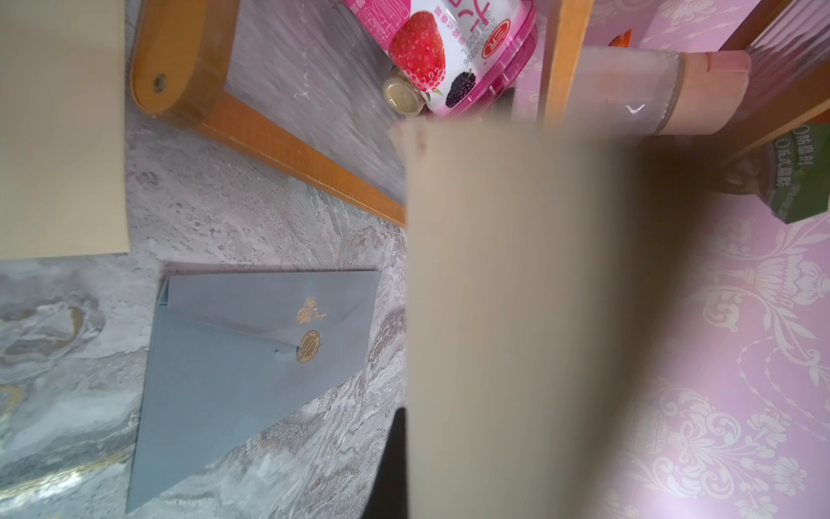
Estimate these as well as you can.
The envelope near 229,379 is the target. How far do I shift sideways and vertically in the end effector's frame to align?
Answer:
Left: 112 mm; down: 56 mm.
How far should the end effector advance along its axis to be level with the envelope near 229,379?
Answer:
65 mm.
